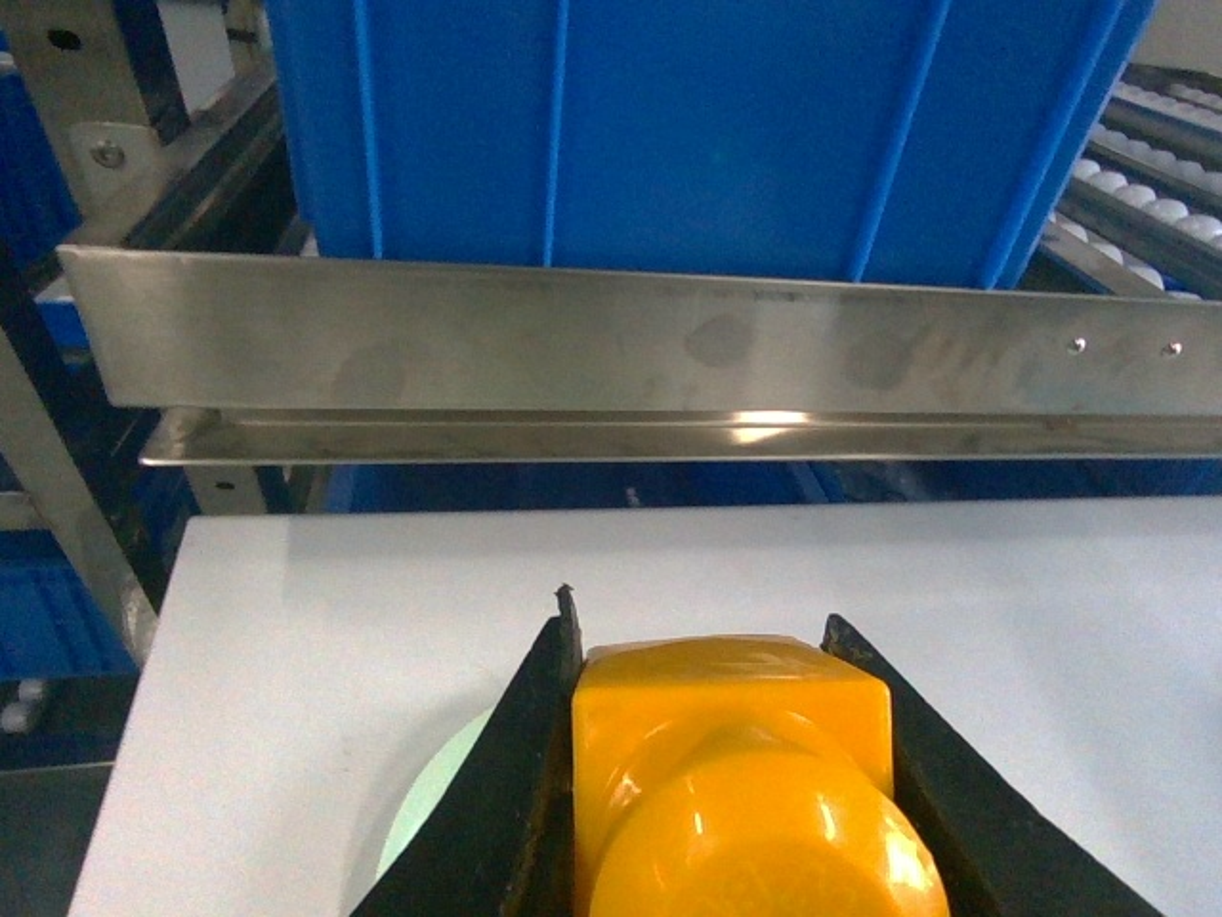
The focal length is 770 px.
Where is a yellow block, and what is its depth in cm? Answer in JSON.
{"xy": [732, 755], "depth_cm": 6.6}
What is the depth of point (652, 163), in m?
0.294
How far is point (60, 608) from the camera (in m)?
0.775
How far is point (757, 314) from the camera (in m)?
0.331
